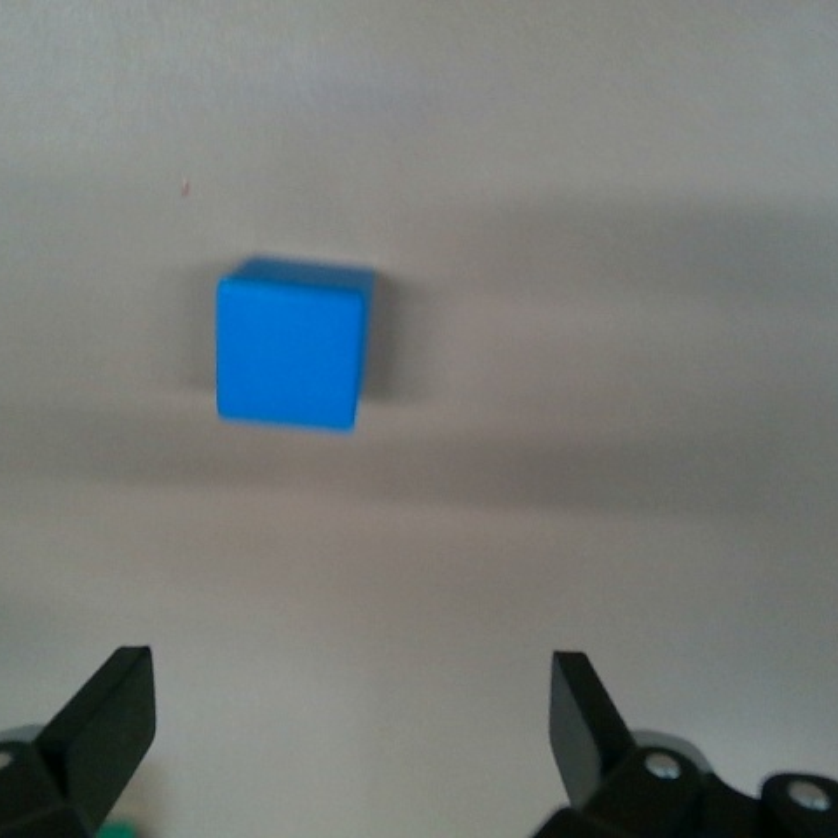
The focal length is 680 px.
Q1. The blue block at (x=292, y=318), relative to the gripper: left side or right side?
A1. Left.

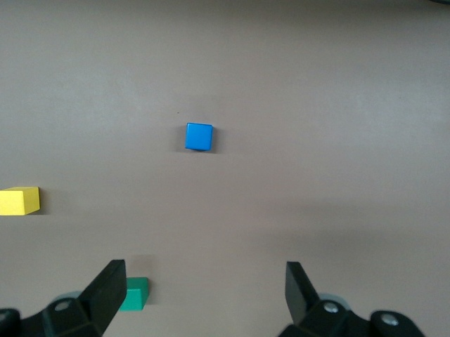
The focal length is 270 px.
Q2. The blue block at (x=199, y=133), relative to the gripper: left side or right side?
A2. Left.

